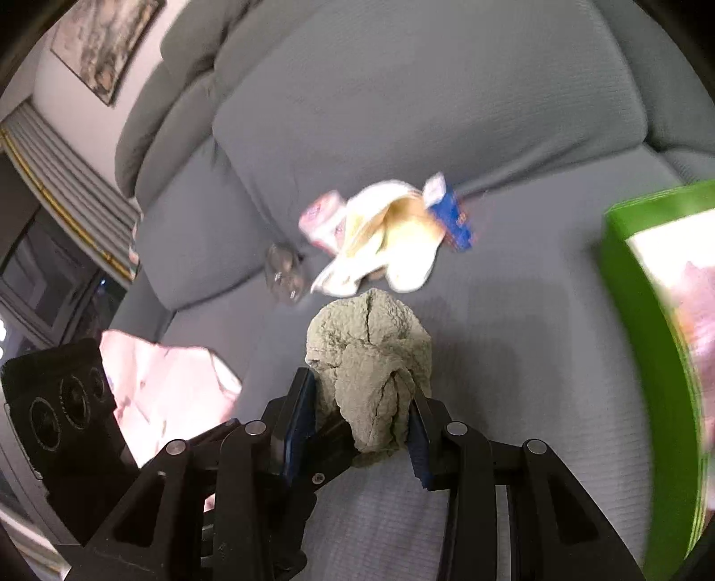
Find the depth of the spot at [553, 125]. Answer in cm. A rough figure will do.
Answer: The camera is 20 centimeters from the spot at [553, 125].
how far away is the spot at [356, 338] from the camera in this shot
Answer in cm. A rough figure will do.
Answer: I'd estimate 13 centimeters.
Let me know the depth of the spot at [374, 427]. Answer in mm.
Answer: The camera is 91 millimeters from the spot at [374, 427].
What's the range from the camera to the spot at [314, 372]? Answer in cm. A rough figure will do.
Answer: Roughly 11 centimeters from the viewpoint.
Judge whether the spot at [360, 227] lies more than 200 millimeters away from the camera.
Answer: Yes
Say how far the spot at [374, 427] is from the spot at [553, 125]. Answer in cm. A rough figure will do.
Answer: approx 36 centimeters
